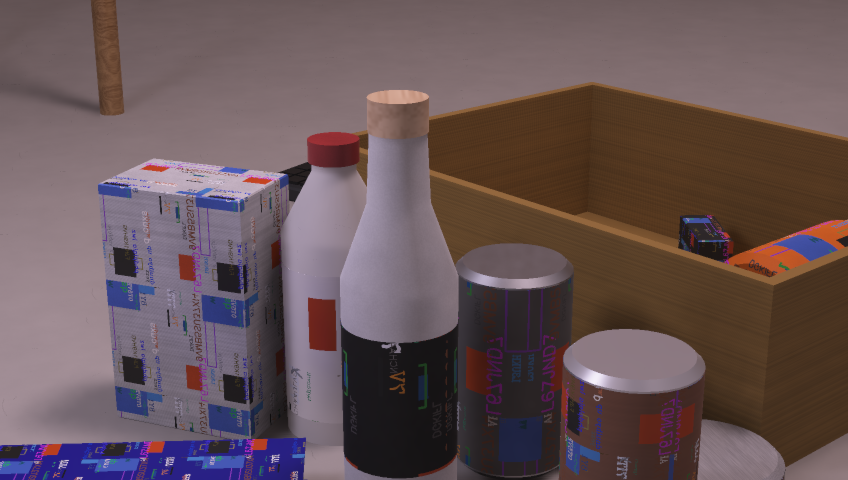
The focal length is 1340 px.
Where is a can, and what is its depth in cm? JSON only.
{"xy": [512, 358], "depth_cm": 72.8}
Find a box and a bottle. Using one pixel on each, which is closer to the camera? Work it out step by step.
Box: pixel (196, 295), depth ≈ 78.0 cm
Bottle: pixel (399, 310), depth ≈ 64.9 cm
Compare the depths: 64.9 < 78.0
Closer to the camera: bottle
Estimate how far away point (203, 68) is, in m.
1.815
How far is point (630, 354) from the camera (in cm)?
62.4
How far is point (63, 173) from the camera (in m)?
1.340
